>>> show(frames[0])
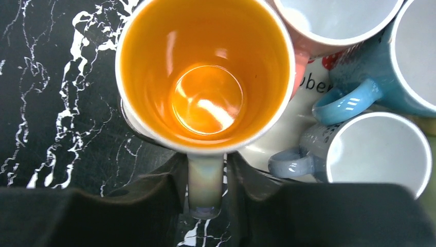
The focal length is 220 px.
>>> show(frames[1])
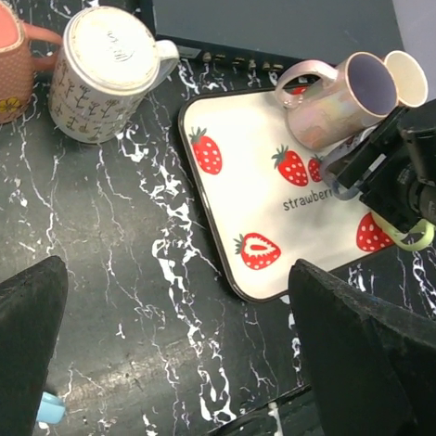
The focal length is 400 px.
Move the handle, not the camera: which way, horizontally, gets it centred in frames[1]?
left
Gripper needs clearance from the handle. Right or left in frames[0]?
left
